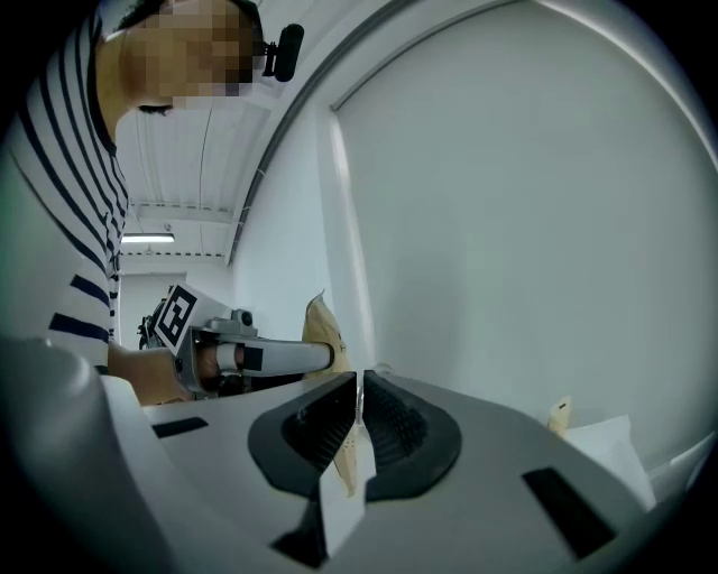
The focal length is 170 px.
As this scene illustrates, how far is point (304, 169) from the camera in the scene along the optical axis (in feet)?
2.454

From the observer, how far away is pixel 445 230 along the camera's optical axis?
457 mm

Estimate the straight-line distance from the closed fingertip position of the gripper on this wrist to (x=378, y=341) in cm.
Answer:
55.2

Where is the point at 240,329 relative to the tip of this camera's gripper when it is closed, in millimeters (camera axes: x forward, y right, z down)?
(68, -134, -4)

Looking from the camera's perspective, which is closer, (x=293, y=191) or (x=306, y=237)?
(x=306, y=237)

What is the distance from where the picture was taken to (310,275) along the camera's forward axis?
2.249 ft

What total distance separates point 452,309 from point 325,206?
23.23 inches

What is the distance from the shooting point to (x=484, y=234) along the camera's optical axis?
38.4 cm

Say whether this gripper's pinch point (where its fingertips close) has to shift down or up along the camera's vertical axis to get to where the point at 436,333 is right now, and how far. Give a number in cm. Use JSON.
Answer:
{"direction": "down", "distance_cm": 8.6}

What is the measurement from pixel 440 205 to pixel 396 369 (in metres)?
0.571

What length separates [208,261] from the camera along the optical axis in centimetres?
298.0

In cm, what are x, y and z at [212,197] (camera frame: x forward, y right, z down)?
(163.9, -190.7, -116.4)

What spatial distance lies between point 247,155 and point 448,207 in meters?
1.971

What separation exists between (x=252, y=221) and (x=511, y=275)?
6.960 feet

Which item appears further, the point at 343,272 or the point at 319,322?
the point at 343,272

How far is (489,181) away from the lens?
357 mm

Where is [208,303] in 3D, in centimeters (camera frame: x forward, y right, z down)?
(13.6, -15.1, 1.6)

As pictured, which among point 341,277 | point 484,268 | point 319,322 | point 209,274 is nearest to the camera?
point 319,322

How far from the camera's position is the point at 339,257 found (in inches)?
25.10

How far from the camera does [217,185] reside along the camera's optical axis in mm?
1490

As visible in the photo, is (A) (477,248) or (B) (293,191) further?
(B) (293,191)

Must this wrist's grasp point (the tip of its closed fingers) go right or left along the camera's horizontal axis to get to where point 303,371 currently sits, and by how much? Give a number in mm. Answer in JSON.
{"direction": "left", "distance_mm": 42}

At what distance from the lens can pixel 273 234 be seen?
105.6cm

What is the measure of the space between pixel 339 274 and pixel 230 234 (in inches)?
104.73

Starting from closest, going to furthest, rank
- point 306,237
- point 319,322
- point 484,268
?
1. point 319,322
2. point 484,268
3. point 306,237

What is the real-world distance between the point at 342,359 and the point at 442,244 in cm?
45.2

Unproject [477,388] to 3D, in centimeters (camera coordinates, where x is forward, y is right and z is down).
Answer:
(38.1, 33.2, 28.5)
